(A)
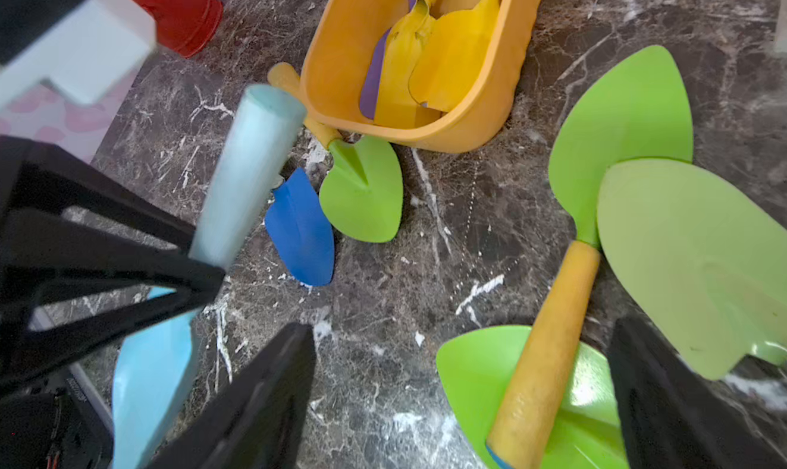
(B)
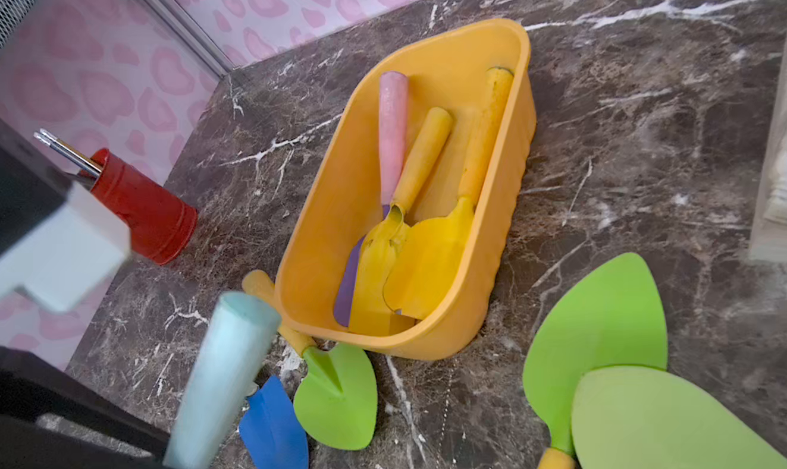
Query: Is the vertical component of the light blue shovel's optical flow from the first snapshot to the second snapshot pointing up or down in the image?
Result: down
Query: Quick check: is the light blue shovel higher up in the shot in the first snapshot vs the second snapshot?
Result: yes
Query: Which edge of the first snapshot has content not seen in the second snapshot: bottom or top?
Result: bottom
